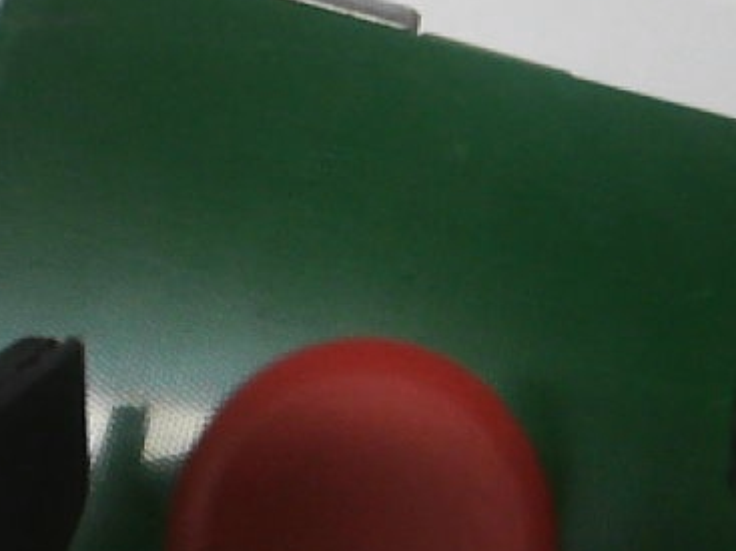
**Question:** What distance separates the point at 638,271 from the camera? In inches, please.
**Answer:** 7.3in

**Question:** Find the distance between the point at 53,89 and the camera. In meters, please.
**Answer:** 0.179m

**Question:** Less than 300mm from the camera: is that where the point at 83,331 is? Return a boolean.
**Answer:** true

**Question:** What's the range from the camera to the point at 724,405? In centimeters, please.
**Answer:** 18.1cm

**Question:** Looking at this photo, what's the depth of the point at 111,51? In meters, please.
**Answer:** 0.182m

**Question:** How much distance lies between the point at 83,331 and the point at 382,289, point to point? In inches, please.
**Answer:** 2.0in

